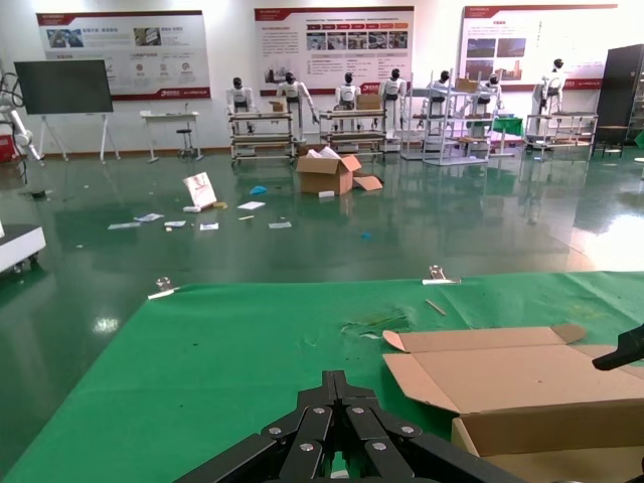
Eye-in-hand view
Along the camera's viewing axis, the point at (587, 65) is 5.77 m out.
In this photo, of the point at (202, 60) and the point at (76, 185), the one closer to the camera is the point at (76, 185).
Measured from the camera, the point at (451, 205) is 3.81 m away.
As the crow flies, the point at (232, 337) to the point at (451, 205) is 3.52 m.
